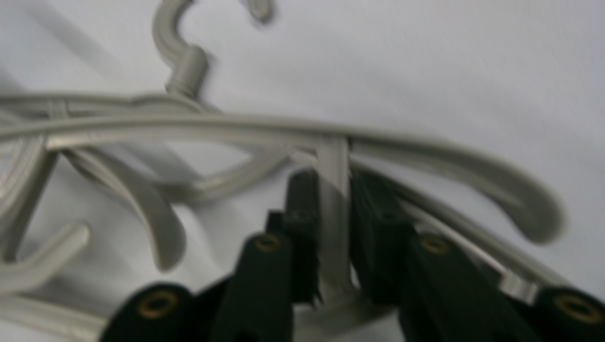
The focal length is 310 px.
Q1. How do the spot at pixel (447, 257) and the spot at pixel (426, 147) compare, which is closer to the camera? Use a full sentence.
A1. Measured from the camera, the closer of the spot at pixel (447, 257) and the spot at pixel (426, 147) is the spot at pixel (447, 257).

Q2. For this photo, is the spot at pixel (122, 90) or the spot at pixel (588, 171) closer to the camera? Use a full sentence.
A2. In the comparison between the spot at pixel (122, 90) and the spot at pixel (588, 171), the closer to the camera is the spot at pixel (588, 171).

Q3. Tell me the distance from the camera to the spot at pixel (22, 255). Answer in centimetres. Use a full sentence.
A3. The range from the camera to the spot at pixel (22, 255) is 13.0 cm.

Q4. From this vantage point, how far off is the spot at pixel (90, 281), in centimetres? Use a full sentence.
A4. The depth at the spot at pixel (90, 281) is 13.3 cm.

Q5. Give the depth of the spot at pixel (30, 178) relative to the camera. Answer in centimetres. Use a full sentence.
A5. The range from the camera to the spot at pixel (30, 178) is 9.3 cm.

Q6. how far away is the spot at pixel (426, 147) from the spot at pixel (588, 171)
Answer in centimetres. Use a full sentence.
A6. The spot at pixel (588, 171) and the spot at pixel (426, 147) are 9.7 cm apart.

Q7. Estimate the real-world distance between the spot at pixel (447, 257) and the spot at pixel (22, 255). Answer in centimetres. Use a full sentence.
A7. In the real scene, the spot at pixel (447, 257) and the spot at pixel (22, 255) are separated by 16.3 cm, point to point.

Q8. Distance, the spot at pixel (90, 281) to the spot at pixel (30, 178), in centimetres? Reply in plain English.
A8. Straight-line distance, the spot at pixel (90, 281) to the spot at pixel (30, 178): 6.1 cm.

